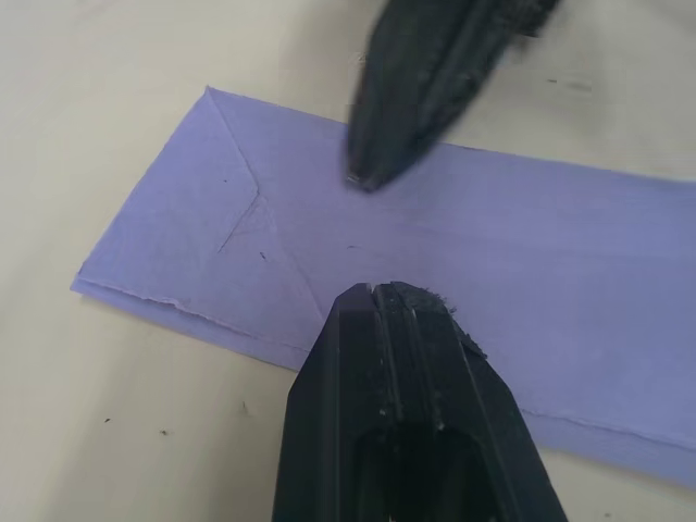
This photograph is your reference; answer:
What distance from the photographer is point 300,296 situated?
10.0 cm

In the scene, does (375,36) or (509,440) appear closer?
(509,440)

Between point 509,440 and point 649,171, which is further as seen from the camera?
point 649,171

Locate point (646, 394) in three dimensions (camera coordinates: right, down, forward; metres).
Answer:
(0.061, 0.027, 0.086)

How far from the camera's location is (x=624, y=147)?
0.402ft

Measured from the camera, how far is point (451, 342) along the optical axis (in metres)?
0.067

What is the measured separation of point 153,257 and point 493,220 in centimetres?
8.5

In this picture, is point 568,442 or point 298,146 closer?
point 568,442

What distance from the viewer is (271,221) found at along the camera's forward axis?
11.0 centimetres

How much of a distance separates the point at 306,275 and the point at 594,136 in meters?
0.094

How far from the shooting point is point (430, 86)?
10.4cm

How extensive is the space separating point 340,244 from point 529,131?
66mm

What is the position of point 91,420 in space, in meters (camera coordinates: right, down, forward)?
(-0.056, 0.035, 0.092)

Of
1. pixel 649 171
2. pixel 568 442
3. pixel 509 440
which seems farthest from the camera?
pixel 649 171

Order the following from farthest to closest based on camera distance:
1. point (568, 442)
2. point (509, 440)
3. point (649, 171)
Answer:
point (649, 171)
point (568, 442)
point (509, 440)

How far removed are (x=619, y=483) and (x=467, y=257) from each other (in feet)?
0.181

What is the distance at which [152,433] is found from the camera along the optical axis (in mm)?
90

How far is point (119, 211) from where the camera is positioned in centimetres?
11.4

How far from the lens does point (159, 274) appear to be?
0.331 feet

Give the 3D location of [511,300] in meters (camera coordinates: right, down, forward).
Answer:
(0.038, 0.010, 0.100)

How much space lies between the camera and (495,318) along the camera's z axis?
0.321 feet

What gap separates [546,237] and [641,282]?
2.3cm
